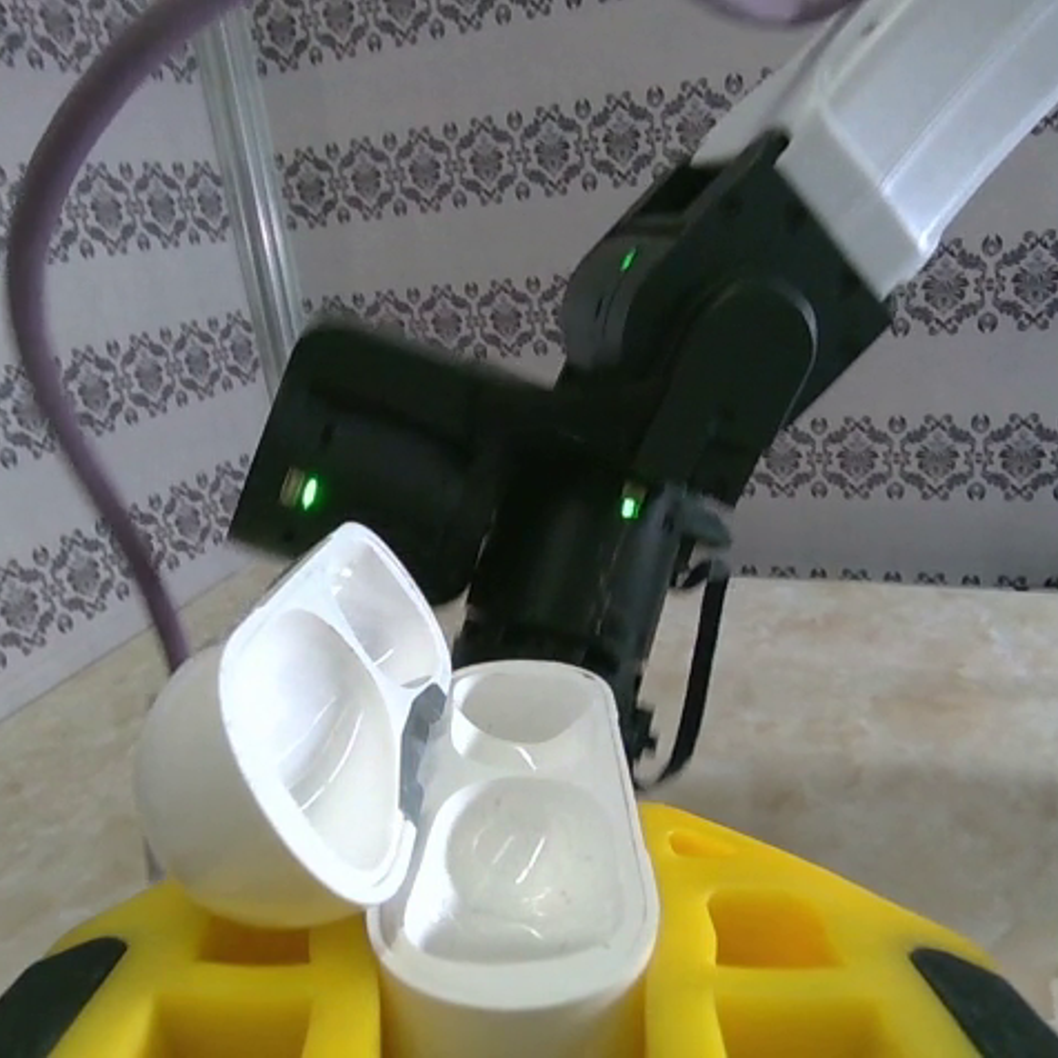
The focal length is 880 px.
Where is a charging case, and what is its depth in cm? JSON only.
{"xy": [518, 881], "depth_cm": 6.7}
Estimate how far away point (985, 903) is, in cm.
36.5
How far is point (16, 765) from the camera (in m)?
0.562
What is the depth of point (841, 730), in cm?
49.4
